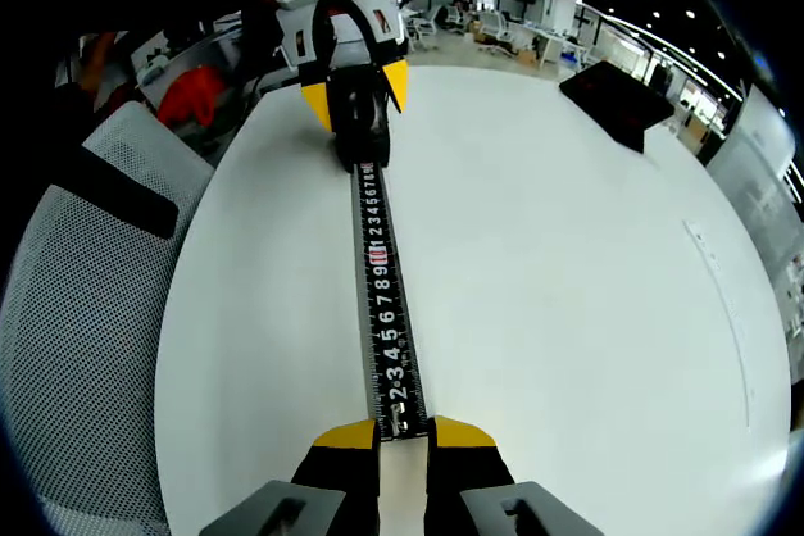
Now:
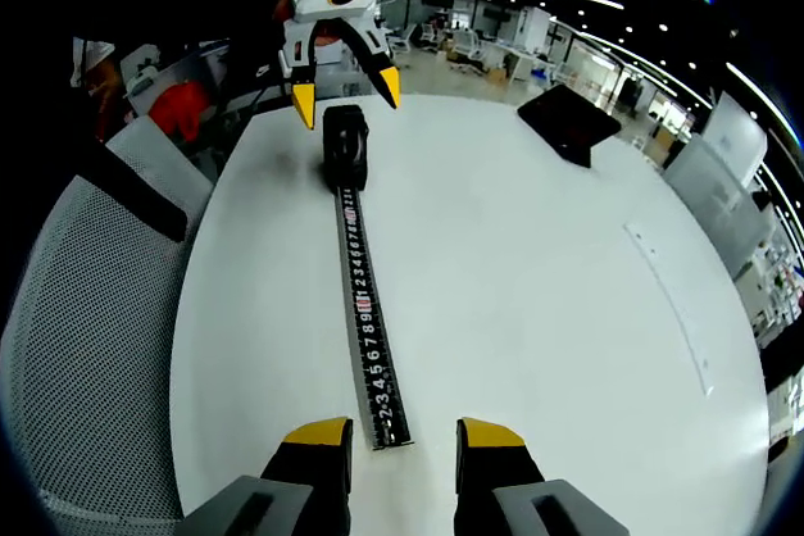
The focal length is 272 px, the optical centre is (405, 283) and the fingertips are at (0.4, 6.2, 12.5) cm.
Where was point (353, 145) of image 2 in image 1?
[367, 110]
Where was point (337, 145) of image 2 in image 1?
[348, 112]
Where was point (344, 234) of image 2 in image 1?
[359, 214]
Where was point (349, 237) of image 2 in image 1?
[367, 218]
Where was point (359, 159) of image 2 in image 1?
[378, 127]
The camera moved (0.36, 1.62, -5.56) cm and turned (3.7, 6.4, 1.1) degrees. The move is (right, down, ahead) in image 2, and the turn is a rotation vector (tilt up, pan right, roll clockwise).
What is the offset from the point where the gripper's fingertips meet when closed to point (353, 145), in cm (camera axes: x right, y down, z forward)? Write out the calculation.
Same point in image 1: (367, 110)
Lens distortion: too large to triangulate
Depth ≈ 25.2 cm
Right of the camera ≈ -5.4 cm
Down from the camera ≈ -14.3 cm
From the fingertips = (right, down, depth) - fingertips = (-5.4, -14.3, 25.2) - (0.4, 6.2, 12.5) = (-5.8, -20.5, 12.7) cm
Would closing now pinch that exact spot? no
